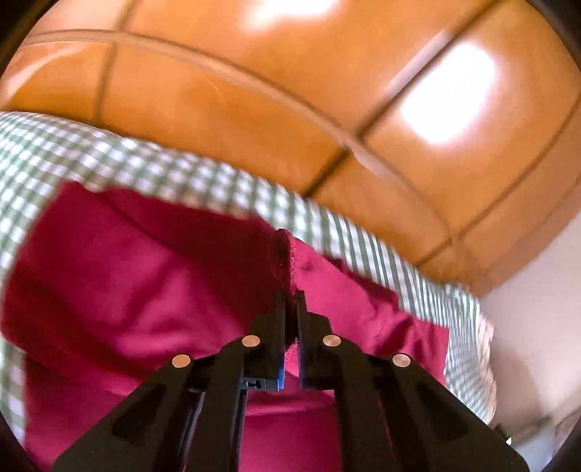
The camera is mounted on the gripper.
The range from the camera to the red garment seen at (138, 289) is 14.2 centimeters.
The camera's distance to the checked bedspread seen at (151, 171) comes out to 21.3 centimeters.
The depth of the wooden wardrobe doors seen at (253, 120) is 24.4 centimeters.
